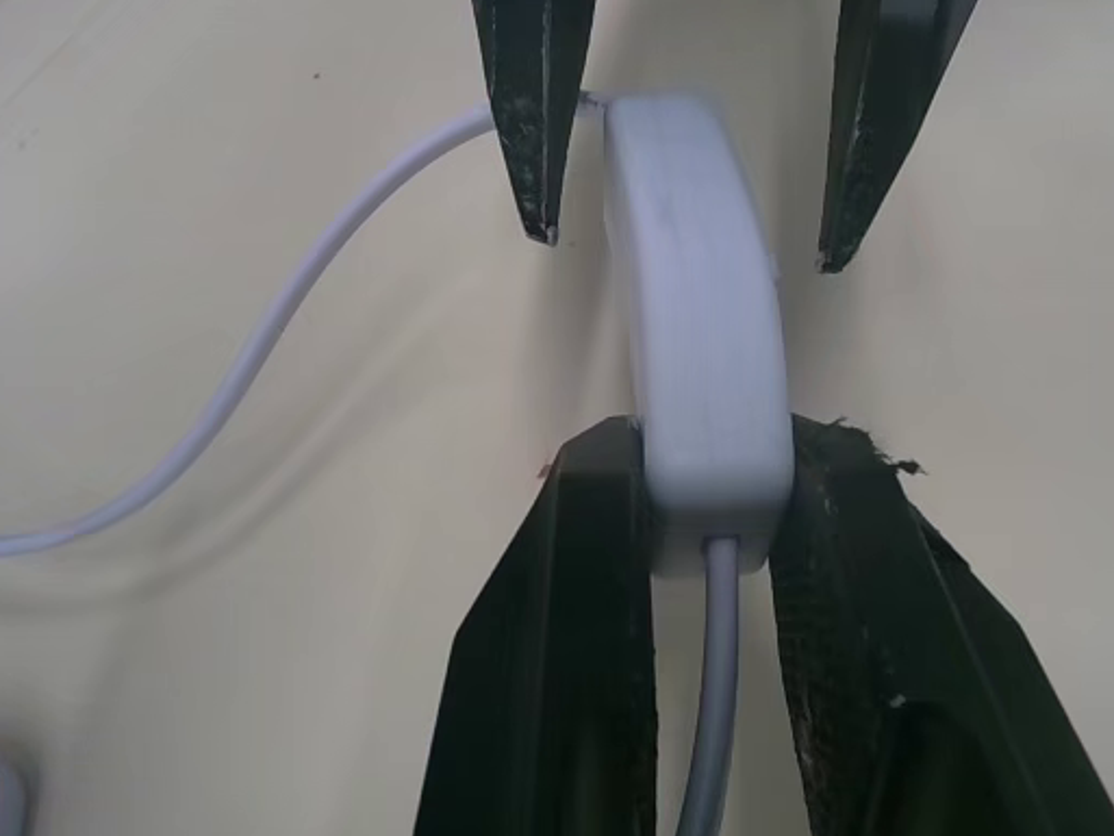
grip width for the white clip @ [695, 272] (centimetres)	1.4
